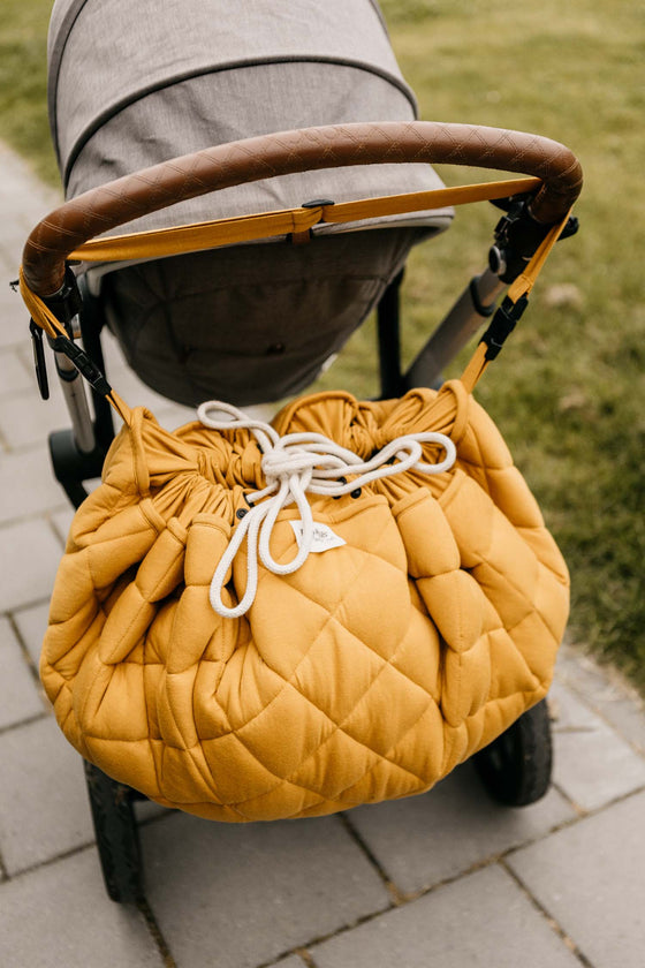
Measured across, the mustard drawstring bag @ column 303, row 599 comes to 0.47 meters.
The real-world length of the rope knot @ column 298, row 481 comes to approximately 0.25 meters.
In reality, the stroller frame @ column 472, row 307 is 0.48 meters wide.
